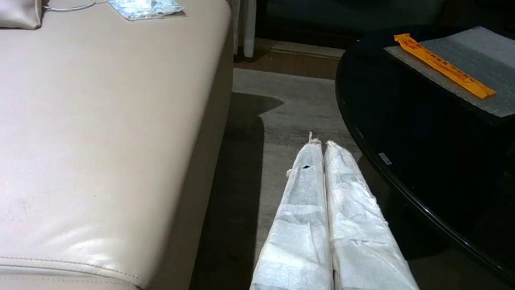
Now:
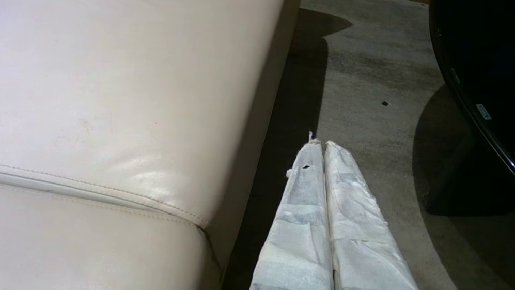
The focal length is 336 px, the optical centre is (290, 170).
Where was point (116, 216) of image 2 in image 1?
[53, 286]
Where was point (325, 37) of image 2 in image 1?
[260, 115]
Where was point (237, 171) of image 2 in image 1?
[175, 234]
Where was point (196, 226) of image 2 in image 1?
[135, 286]
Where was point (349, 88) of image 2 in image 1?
[286, 157]
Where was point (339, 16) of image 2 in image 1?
[271, 96]
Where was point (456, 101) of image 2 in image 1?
[363, 153]
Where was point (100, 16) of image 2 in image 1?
[40, 109]
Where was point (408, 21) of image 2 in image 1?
[331, 97]
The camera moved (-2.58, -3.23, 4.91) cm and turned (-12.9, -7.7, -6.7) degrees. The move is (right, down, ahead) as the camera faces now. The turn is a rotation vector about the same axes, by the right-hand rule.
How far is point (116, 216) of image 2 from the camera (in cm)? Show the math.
In image 1: (53, 286)
Lens distortion: small
Corrected for the turn = (53, 286) rotated by (12.9, 7.7, 6.7) degrees = (116, 178)
Parallax in y = 178 - 216 = -38 px
Pixels from centre = 178 - 170 = 8 px
Depth = (focal length * move down - pixels from centre * move ahead) / parallax = (336 * (-3.23) - 8 * 4.91) / (-38) = (-1085.28 - 39.28) / (-38) = -1124.56 / (-38) = 29.6 cm
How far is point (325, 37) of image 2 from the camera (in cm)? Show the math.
In image 1: (260, 115)
Lens distortion: small
Corrected for the turn = (260, 115) rotated by (12.9, 7.7, 6.7) degrees = (317, 32)
Parallax in x = 317 - 325 = -8 px, too small to triangulate
Estimated depth ~ 115.9 cm
